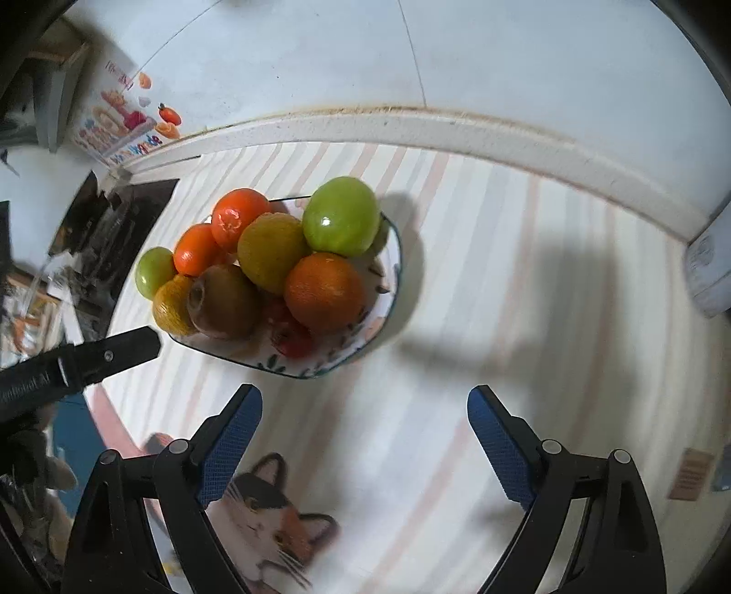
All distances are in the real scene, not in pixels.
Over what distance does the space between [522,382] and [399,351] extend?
9.3 cm

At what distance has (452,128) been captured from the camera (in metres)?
0.215

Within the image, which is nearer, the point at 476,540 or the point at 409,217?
the point at 476,540

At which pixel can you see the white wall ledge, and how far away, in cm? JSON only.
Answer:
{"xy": [410, 124], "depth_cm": 23.2}

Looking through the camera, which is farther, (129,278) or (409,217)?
(129,278)

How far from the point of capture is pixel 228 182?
1.118ft

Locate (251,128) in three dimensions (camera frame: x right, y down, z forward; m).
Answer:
(-0.155, -0.253, 0.311)

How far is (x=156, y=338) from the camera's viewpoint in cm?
12.7

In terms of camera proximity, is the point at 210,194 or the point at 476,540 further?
the point at 210,194

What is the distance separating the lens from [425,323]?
0.204 m

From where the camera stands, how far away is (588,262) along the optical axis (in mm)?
176

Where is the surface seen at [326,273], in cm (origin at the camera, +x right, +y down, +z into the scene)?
(-2.3, -2.3, 17.4)

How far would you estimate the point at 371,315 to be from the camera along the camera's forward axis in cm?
19.7

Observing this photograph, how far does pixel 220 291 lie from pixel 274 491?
171mm

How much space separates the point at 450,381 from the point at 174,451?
0.170 metres

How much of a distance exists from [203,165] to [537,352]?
1.779 ft

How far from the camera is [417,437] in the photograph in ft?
0.595

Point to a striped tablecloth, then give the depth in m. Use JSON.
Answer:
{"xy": [525, 283], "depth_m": 0.190}

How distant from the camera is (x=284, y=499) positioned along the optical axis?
0.628ft
